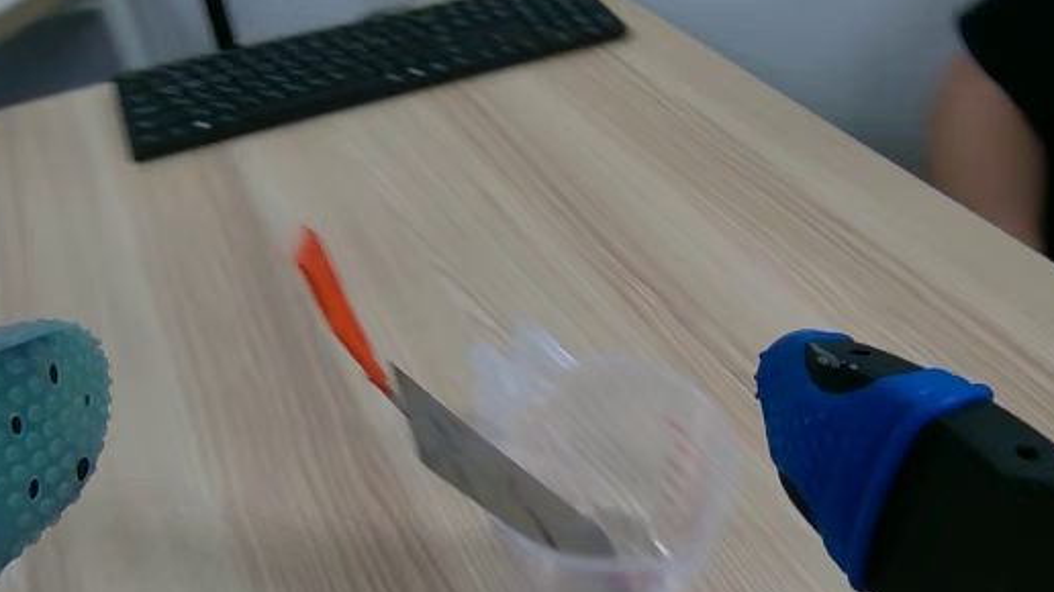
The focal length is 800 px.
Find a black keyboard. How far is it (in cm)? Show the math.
Position in the image: (219, 96)
Opposite edges: (125, 120), (597, 2)
Apparent size = √((597 - 125)² + (120 - 2)²) = 487 px
Physical size ≈ 40.9 cm
Distance from the camera = focal length × physical size / apparent size = 800 × 40.9 / 487 = 67.2 cm
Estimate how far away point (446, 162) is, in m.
0.571
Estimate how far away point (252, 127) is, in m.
0.604
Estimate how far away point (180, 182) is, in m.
0.566
